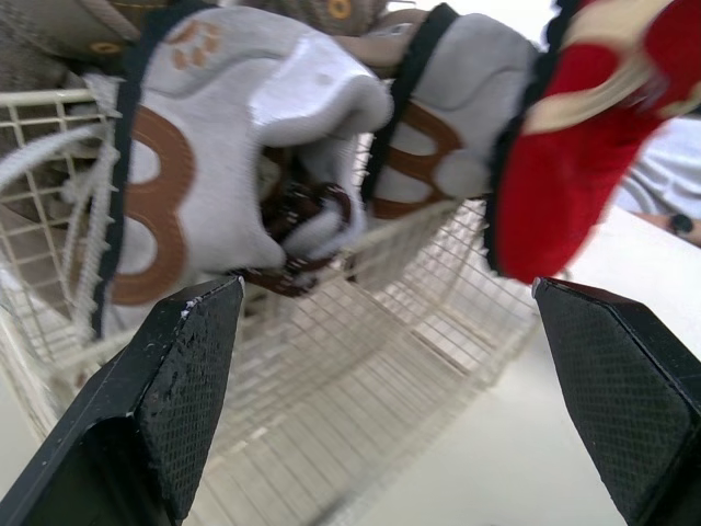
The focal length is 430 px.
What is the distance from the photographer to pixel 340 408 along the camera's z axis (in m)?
0.285

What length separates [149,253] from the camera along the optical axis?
13.8 cm

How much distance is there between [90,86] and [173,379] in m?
0.118

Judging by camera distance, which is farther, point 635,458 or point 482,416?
point 482,416

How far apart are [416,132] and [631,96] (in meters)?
0.084

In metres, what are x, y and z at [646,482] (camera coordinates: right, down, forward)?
(0.044, 0.033, 0.064)

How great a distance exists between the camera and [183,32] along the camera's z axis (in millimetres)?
127

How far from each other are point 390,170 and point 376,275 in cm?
7.1

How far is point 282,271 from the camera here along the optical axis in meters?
0.148

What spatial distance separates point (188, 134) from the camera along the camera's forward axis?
12.4 centimetres

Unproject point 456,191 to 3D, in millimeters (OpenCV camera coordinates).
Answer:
(51, -35, 212)

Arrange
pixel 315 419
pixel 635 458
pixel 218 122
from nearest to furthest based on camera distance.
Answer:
pixel 635 458
pixel 218 122
pixel 315 419

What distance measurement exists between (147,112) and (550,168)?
14.6 cm

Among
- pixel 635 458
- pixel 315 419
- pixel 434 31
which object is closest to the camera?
pixel 635 458

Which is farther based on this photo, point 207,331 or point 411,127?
point 411,127

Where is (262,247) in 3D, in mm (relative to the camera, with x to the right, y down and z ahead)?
(-29, -5, 136)

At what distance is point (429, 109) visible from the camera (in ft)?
0.627

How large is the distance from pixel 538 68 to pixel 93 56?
16.4 cm

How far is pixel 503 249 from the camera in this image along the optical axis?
194mm

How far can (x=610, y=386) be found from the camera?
0.073m

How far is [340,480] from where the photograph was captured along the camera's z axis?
244 millimetres

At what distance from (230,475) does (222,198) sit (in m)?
0.178

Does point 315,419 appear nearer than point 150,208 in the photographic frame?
No
